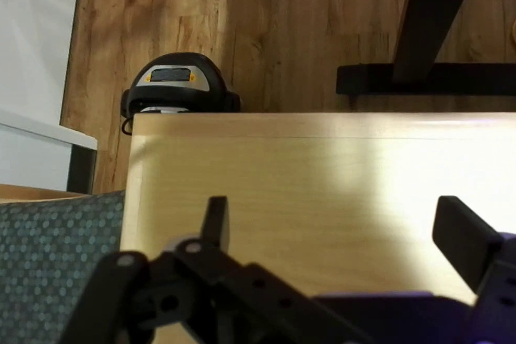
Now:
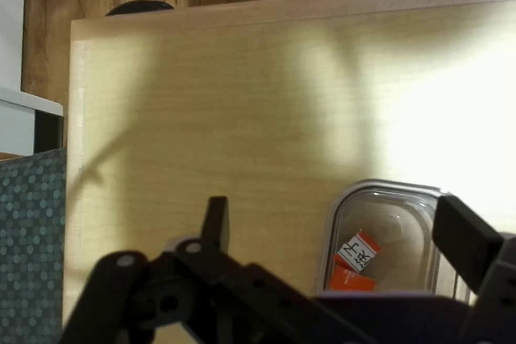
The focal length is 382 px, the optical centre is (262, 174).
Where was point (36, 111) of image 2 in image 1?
[73, 146]
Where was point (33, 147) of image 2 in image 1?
[66, 182]
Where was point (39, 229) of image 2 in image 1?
[73, 272]
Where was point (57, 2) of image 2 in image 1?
[100, 43]
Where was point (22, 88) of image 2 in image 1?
[61, 121]
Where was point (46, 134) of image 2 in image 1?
[80, 168]
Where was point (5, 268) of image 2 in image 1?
[38, 308]
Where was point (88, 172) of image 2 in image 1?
hidden
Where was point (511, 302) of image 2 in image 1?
on the gripper
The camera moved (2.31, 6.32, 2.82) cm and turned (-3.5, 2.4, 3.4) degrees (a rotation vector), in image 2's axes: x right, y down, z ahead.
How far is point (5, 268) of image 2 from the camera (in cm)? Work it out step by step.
In image 1: (38, 308)
Lens distortion: small
Corrected for the turn = (38, 308) rotated by (3.5, -2.4, -3.4) degrees = (29, 299)
Shift in y = 299 - 268 = 31 px
Pixels from centre = 299 - 174 = 125 px
Depth = (focal length * move down - pixels from centre * move ahead) / shift = (382 * 6.32 - 125 * 2.82) / 31 = (2414.24 - 352.5) / 31 = 2061.74 / 31 = 66.5 cm
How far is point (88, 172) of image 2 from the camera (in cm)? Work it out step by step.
In image 1: hidden, so can't triangulate
Estimated depth ~ 32.0 cm
